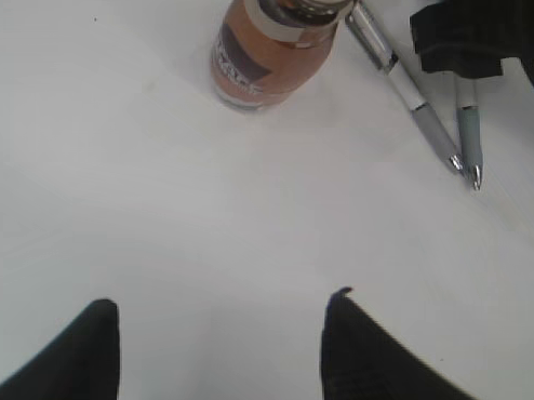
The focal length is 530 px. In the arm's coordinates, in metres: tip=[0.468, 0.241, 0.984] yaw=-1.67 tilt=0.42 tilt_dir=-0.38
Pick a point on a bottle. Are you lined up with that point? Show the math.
Bottle: pixel (274, 41)
Going straight down, the gripper lands at: (173, 257)
Offset right in the image ≈ 0.039 m
Offset up in the image ≈ 0.106 m
Image right, in the arm's axes = (cos(yaw), sin(yaw)) = (cos(-1.67), sin(-1.67)) = (-0.099, -0.995)
Image up, in the arm's axes = (-sin(yaw), cos(yaw)) = (0.995, -0.099)
Move = offset right × image right + offset up × image up = 0.039 × (-0.099, -0.995) + 0.106 × (0.995, -0.099) = (0.102, -0.049) m
Goal = tip + move = (0.468, 0.241) + (0.102, -0.049) = (0.570, 0.192) m
Distance to move = √(0.102² + (-0.049)²) = 0.113 m
Lined up (within 0.02 m)? 0.113 ≥ 0.02, so no
